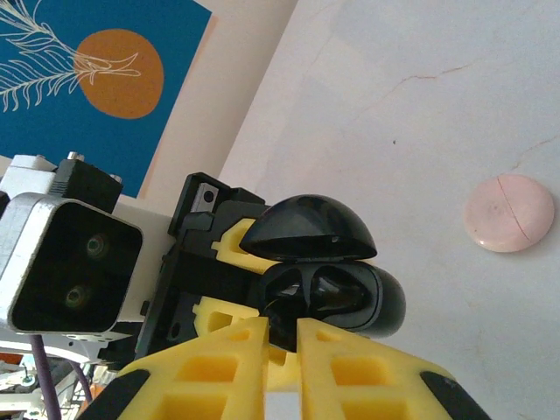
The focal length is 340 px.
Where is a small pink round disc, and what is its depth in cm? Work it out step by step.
Pixel: (510, 209)
Endpoints: (509, 174), (509, 251)
Apparent size = 251 - 174 = 77 px
Physical size ~ 4.8 cm
Distance = focal length * physical size / apparent size = 340 * 4.8 / 77 = 21.2 cm
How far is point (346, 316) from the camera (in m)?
0.096
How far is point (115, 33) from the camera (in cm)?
62.4
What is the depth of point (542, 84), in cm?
22.9
